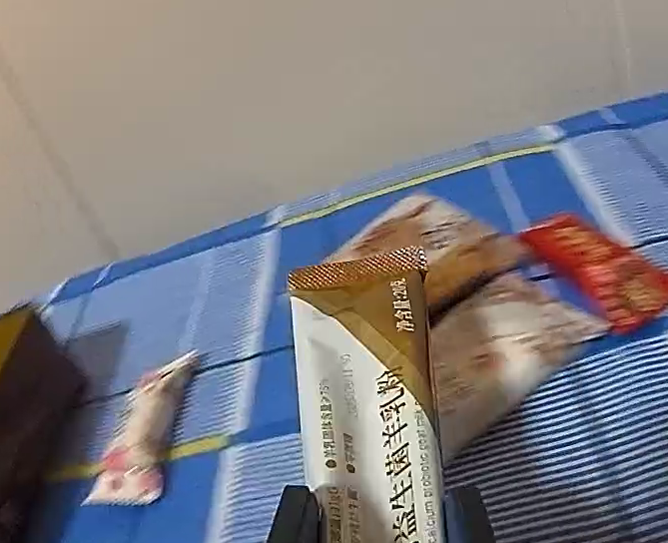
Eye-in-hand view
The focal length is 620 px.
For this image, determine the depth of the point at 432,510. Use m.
0.110 metres or so.

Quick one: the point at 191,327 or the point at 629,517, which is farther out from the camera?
the point at 191,327

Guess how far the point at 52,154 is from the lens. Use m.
Depth: 0.406 metres.

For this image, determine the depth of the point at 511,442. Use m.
I'd say 0.184 metres.

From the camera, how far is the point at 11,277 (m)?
The camera is 0.461 metres from the point at 11,277.

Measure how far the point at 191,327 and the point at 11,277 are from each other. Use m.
Roughly 0.247 metres in a straight line.

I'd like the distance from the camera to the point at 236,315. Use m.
The camera is 0.305 metres from the point at 236,315.

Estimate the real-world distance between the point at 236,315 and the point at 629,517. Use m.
It's about 0.211 metres.

